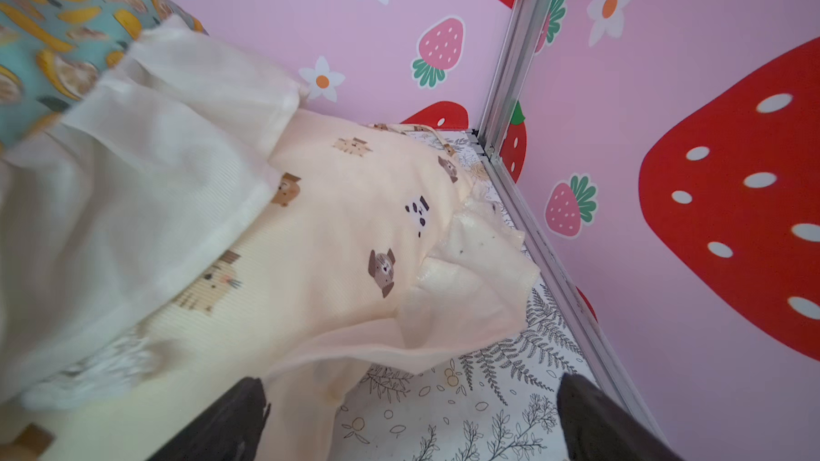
Prompt: If this photo were rotated 90 degrees counterclockwise, would the pale ruffle located at [143, 181] end up above or below the small-animal pillowcase located at [356, 219]?
Response: below

Prompt: If this photo were flipped left to right, would the small-animal pillowcase located at [356, 219] appear to the right or left of the pale ruffle located at [143, 181]?
Response: left

Prompt: Using a depth slice that isolates whichever of the pale ruffle located at [143, 181] and the small-animal pillowcase located at [356, 219] is nearer, would the slice contain the small-animal pillowcase located at [356, 219]?
Response: no

Prompt: With depth measured from the camera, does `depth(the small-animal pillowcase located at [356, 219]) < depth(the pale ruffle located at [143, 181])` hold?
Response: no

